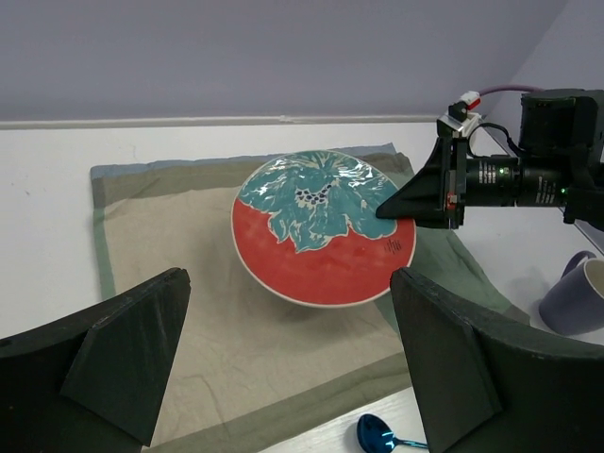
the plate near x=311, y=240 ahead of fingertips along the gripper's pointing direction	18 centimetres.
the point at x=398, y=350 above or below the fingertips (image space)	Below.
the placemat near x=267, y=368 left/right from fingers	Left by 3 centimetres.
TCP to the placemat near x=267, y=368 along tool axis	6 centimetres.
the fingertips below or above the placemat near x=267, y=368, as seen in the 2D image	Above.
